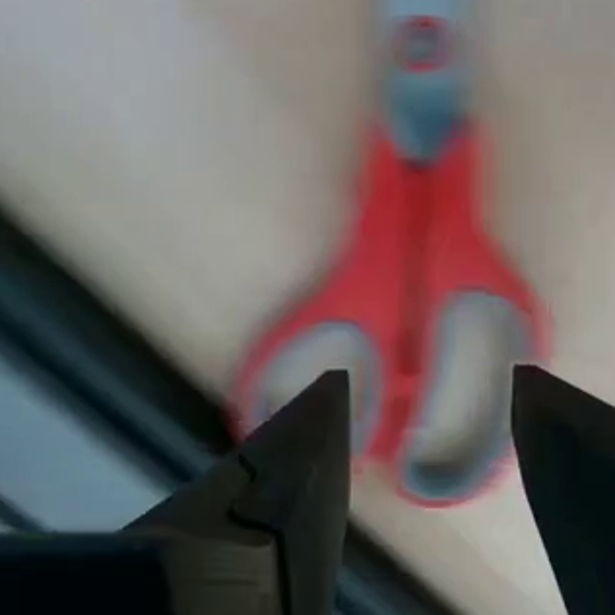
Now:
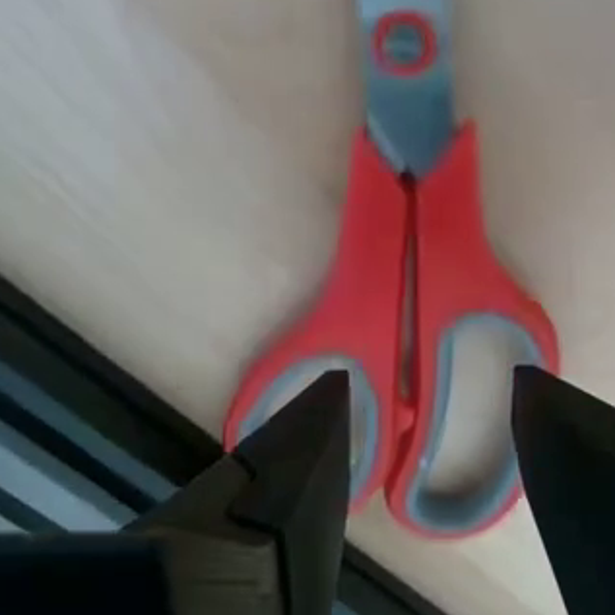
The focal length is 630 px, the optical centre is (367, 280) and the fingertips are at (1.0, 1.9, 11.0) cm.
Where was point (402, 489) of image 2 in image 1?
[398, 455]
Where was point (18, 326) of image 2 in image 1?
[47, 286]
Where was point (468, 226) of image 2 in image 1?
[471, 214]
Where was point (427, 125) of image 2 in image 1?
[440, 120]
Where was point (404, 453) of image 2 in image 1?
[401, 419]
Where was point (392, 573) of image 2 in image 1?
[384, 540]
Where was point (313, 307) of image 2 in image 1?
[322, 281]
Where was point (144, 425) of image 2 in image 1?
[159, 381]
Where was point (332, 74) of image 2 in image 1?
[354, 68]
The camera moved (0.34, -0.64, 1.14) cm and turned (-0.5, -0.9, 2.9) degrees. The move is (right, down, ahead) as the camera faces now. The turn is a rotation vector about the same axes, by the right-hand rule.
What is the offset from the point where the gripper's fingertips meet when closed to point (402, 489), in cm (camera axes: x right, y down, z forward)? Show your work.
Match in image 1: (398, 455)
Lens distortion: small
With the camera's turn undone = (398, 455) rotated by (0.5, 0.9, -2.9) degrees = (417, 447)
Shift in y = 447 - 489 = -42 px
Pixels from centre = 447 - 280 = 167 px
Depth = (focal length * move down - pixels from centre * move ahead) / shift = (630 * (-0.64) - 167 * 1.14) / (-42) = (-403.2 - 190.38) / (-42) = -593.58 / (-42) = 14.1 cm
Right of the camera = (x - centre x) * depth / focal length = (402 - 367) * 14.1 / 630 = 0.8 cm
Down from the camera = (y - centre y) * depth / focal length = (489 - 280) * 14.1 / 630 = 4.7 cm
Offset = (right, down, depth) - fingertips = (0.8, 4.7, 14.1) - (1.0, 1.9, 11.0) = (-0.2, 2.8, 3.1) cm
Would the fingertips close on that exact spot? no
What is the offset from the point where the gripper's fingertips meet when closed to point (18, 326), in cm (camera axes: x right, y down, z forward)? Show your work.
Match in image 1: (47, 286)
Lens distortion: small
With the camera's turn undone = (47, 286) rotated by (0.5, 0.9, -2.9) degrees = (60, 296)
Shift in x = 60 - 18 = 42 px
Pixels from centre = 60 - 367 = -307 px
Depth = (focal length * move right - pixels from centre * move ahead) / shift = (630 * 0.34 - (-307) * 1.14) / 42 = (214.2 - (-349.98)) / 42 = 564.18 / 42 = 13.4 cm
Right of the camera = (x - centre x) * depth / focal length = (18 - 367) * 13.4 / 630 = -7.4 cm
Down from the camera = (y - centre y) * depth / focal length = (326 - 280) * 13.4 / 630 = 1.0 cm
Offset = (right, down, depth) - fingertips = (-7.4, 1.0, 13.4) - (1.0, 1.9, 11.0) = (-8.4, -0.9, 2.4) cm
Would the fingertips close on that exact spot? no
